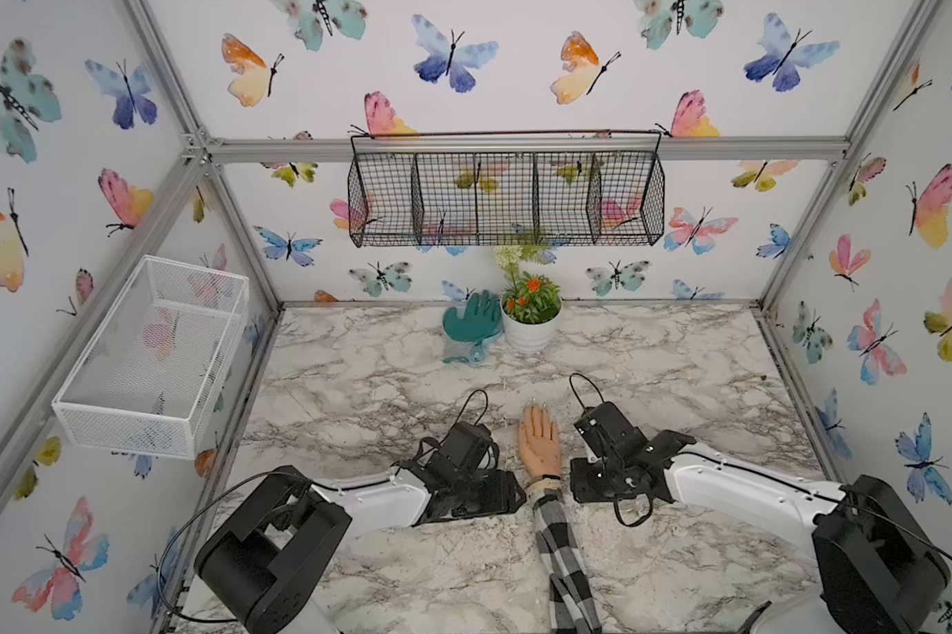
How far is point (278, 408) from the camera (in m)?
1.06
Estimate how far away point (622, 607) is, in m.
0.82
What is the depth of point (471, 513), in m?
0.82
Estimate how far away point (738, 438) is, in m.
1.01
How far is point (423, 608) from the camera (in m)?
0.82
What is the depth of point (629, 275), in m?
1.22
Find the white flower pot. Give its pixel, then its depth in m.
(526, 338), 1.098 m
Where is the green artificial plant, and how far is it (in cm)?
(532, 299), 100.1 cm
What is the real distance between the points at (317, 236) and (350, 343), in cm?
24.3
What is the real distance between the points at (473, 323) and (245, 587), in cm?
79.1
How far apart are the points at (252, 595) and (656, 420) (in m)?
0.80
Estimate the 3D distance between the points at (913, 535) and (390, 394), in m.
0.85
